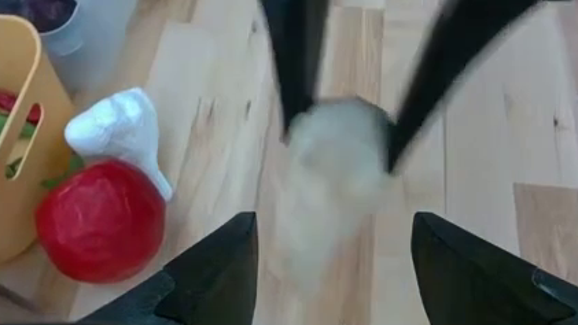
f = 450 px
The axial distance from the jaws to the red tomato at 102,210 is 0.11 metres.
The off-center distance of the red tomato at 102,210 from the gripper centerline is 0.11 metres to the left.
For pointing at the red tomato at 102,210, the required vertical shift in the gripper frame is down.
